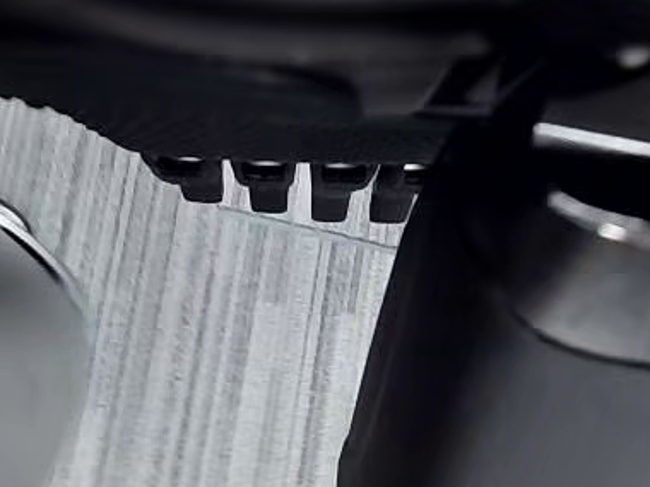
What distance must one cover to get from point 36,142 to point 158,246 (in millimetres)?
163

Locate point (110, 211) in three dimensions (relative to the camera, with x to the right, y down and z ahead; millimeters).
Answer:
(-236, -35, 554)

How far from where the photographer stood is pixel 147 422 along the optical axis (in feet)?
1.765

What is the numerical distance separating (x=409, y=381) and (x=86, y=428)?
56.3cm

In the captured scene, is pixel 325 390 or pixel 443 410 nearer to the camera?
pixel 443 410

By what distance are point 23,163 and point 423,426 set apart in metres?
0.589

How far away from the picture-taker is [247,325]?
59.5 cm

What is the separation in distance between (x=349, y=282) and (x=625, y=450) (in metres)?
0.616

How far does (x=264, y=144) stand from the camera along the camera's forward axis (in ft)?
0.207

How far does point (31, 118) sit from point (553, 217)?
61.0 centimetres

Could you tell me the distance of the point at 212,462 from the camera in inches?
22.00

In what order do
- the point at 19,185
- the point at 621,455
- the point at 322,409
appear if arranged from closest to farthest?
the point at 621,455 → the point at 19,185 → the point at 322,409

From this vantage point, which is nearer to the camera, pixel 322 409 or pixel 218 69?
pixel 218 69

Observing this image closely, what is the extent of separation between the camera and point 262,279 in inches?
24.05

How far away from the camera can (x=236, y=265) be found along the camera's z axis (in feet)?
1.970

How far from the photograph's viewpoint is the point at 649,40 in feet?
0.142

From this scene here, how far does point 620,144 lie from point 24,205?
58.7 cm

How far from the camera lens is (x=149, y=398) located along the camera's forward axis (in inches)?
21.36

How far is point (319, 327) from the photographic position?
0.630m

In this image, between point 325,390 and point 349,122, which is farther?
point 325,390

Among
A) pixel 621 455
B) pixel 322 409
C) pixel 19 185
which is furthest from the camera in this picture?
pixel 322 409

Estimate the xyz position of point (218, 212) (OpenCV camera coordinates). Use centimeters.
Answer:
(-12.7, -3.6, 60.0)

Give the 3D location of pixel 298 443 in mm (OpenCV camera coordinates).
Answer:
(-32, 242, 600)
